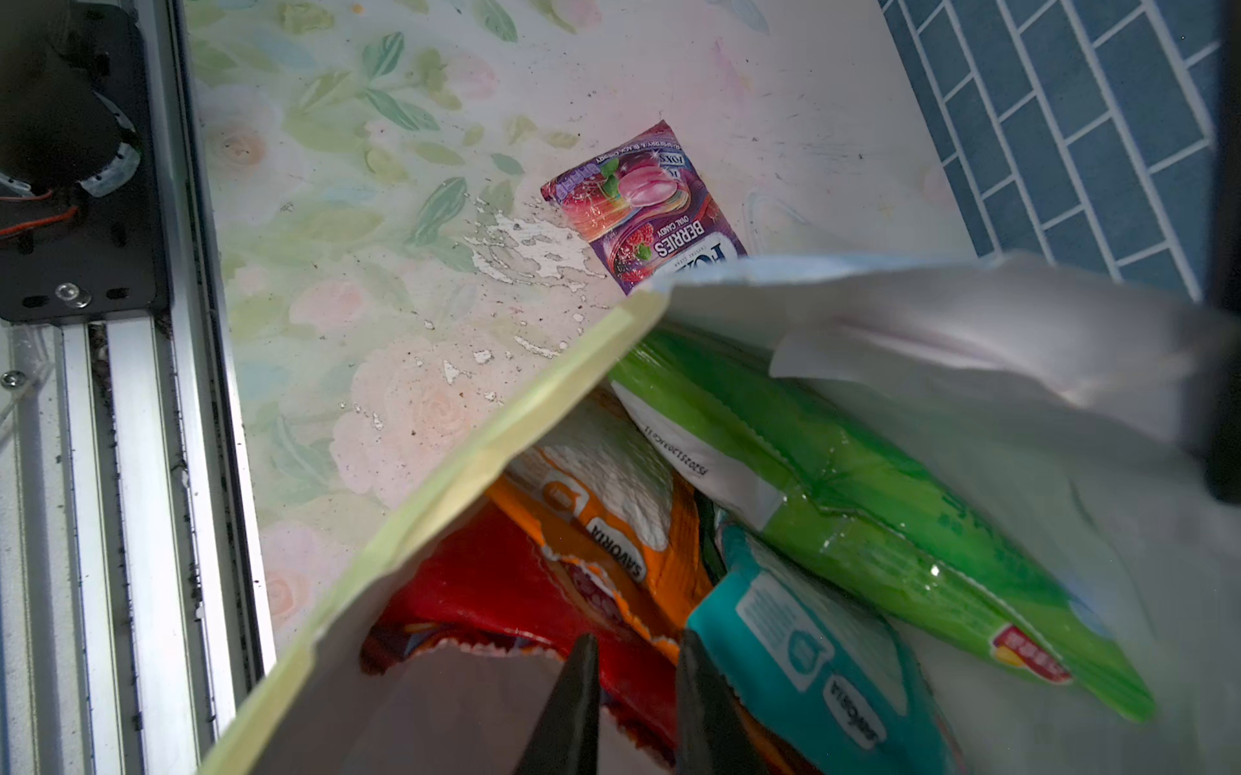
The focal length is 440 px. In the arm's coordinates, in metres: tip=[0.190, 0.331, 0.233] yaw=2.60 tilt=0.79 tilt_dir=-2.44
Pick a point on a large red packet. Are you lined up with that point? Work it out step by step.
Large red packet: pixel (635, 200)
Where the gripper would land, going straight down: (528, 567)
Offset right in the picture ~ 0.073 m
Offset up in the picture ~ 0.288 m
Picture right, in the arm's axes = (cos(yaw), sin(yaw)) = (cos(2.60), sin(2.60)) = (-0.857, 0.516)
Picture up, in the arm's axes = (-sin(yaw), cos(yaw)) = (-0.516, -0.857)
Move = offset right * picture right + offset up * picture up = 0.073 * (-0.857, 0.516) + 0.288 * (-0.516, -0.857) = (-0.211, -0.209) m
Target = tip + move = (0.190, 0.331) + (-0.211, -0.209) = (-0.021, 0.122) m
Distance to move = sqrt((-0.211)**2 + (-0.209)**2) = 0.297 m
Lined up (within 0.02 m)? 0.297 >= 0.02, so no
